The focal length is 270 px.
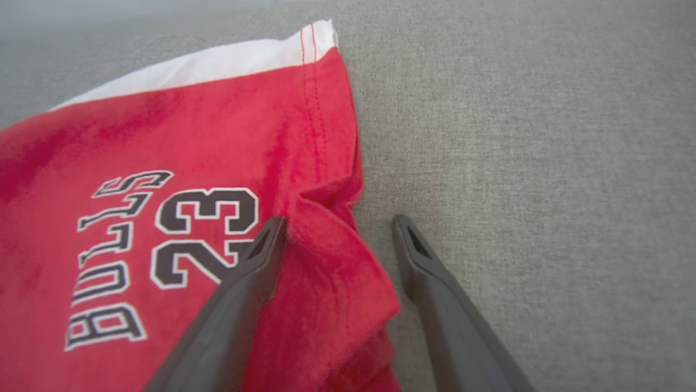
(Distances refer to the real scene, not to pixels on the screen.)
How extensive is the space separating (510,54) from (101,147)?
18.5 cm

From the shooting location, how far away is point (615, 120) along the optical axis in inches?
3.67

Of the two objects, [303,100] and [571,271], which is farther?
[303,100]

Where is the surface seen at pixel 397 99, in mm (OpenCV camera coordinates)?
(21, -49, 112)

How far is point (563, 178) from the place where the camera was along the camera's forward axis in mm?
89

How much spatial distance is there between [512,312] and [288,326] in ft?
0.226

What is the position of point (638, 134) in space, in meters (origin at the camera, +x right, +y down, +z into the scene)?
(0.104, -0.029, 0.090)

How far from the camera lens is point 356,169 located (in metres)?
0.102

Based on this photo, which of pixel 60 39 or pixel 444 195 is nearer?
pixel 444 195

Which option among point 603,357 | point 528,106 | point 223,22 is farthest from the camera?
point 223,22

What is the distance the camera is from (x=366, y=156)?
0.105m

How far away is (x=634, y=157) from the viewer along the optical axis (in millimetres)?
87

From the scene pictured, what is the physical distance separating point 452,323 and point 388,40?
0.129 metres

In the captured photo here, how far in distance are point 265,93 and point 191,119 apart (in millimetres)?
34

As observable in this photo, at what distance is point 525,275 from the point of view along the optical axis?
8.1 centimetres

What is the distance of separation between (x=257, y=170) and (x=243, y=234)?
0.089ft

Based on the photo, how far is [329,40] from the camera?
0.122m

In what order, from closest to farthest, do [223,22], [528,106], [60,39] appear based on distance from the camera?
[528,106]
[223,22]
[60,39]

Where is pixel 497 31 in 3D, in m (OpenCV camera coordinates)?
(0.069, -0.085, 0.119)

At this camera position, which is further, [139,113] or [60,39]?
[60,39]

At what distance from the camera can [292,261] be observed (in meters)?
0.093

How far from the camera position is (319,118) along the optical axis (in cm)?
11.1
